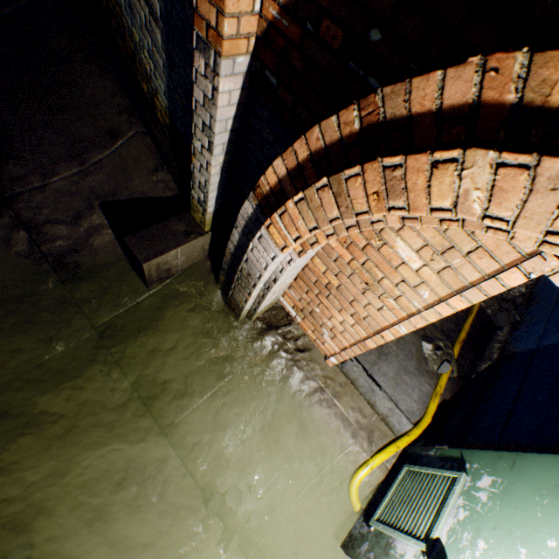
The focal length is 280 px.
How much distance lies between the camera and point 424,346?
11.5 ft

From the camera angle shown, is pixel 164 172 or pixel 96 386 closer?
pixel 96 386

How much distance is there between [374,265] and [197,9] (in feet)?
5.75

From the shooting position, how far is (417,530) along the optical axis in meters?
1.91

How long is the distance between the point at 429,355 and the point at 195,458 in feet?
9.35

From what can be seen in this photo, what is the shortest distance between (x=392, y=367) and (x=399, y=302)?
5.39 ft

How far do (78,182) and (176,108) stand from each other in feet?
4.15

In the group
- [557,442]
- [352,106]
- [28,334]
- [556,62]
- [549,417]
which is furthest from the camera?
[28,334]

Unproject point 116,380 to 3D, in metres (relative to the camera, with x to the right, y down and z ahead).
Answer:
(-1.61, 1.00, 2.77)

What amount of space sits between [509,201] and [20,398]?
3651 millimetres

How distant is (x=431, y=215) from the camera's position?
38.9 inches

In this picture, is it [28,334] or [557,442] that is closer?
[557,442]

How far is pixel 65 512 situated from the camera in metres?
2.25

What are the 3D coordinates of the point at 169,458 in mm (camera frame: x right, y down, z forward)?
(-1023, 1676, 2609)

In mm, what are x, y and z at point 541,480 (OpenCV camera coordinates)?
(1525, 1170, 1624)

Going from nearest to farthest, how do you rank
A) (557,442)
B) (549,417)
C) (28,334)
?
(557,442) → (549,417) → (28,334)

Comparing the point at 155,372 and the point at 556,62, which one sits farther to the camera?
the point at 155,372

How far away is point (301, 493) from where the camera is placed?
263 centimetres

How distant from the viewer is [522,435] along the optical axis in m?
2.39

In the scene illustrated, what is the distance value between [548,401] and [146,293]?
4.01m

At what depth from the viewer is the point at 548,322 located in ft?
11.3

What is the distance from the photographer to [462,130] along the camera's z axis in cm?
85

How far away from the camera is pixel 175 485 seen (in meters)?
2.54
